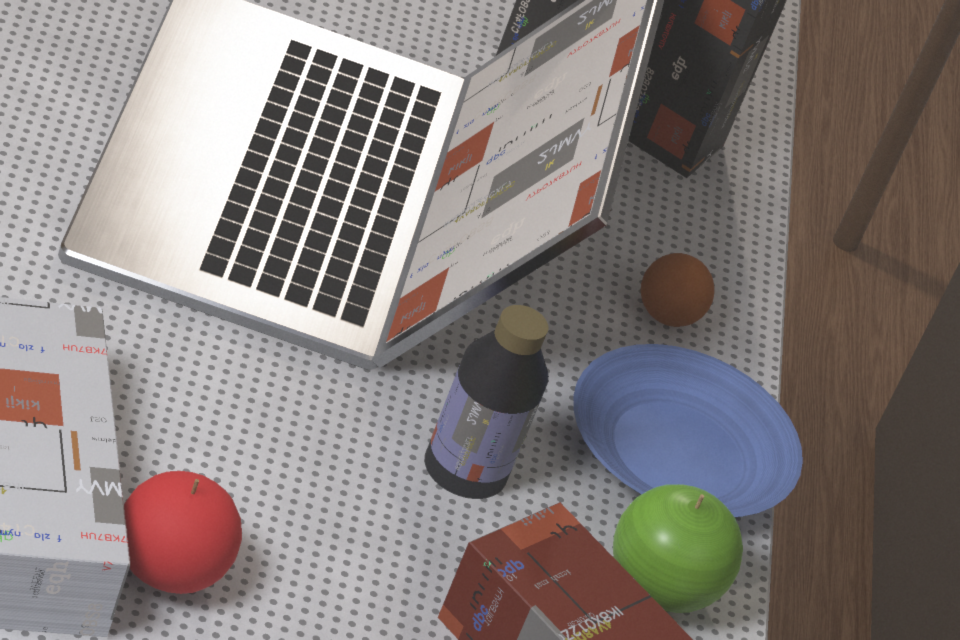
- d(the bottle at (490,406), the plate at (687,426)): 20 cm
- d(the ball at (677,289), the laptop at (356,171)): 23 cm
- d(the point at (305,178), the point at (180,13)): 18 cm
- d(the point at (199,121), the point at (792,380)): 135 cm
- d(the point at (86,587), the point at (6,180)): 39 cm
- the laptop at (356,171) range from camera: 239 cm
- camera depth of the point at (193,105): 239 cm
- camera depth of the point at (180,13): 246 cm
